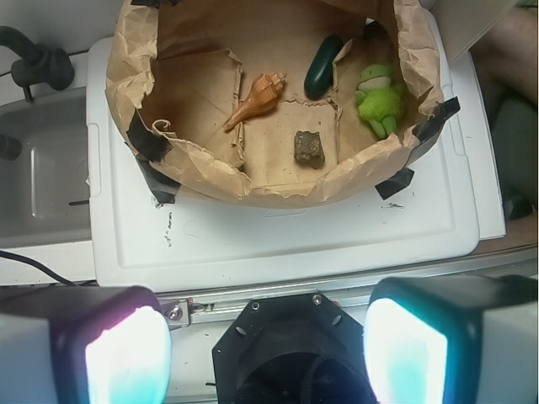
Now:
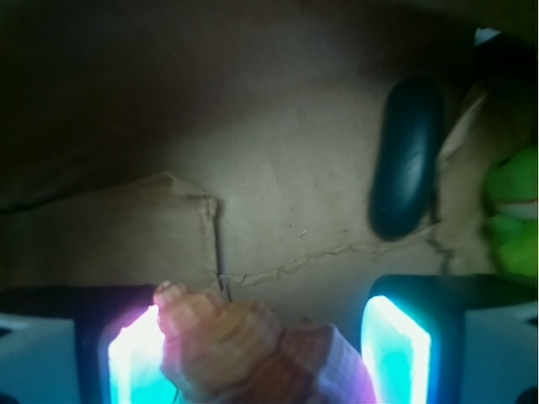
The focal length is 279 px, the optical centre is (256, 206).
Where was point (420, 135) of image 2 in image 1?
[329, 54]
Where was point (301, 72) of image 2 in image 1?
[288, 26]
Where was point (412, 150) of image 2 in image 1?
[323, 61]
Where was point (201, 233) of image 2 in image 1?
[234, 81]
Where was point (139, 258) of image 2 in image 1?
[206, 87]
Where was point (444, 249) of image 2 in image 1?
[334, 105]
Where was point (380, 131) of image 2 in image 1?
[317, 55]
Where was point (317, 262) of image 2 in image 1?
[280, 102]
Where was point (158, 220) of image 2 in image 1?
[217, 73]
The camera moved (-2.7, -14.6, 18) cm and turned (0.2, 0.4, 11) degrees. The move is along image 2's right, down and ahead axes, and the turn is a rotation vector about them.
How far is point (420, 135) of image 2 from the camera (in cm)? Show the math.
Same point in image 1: (329, 54)
Lens distortion: too large to triangulate
Depth ≈ 11.8 cm
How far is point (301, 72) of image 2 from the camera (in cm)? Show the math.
Same point in image 1: (288, 26)
Lens distortion: too large to triangulate
Depth ≈ 13.7 cm
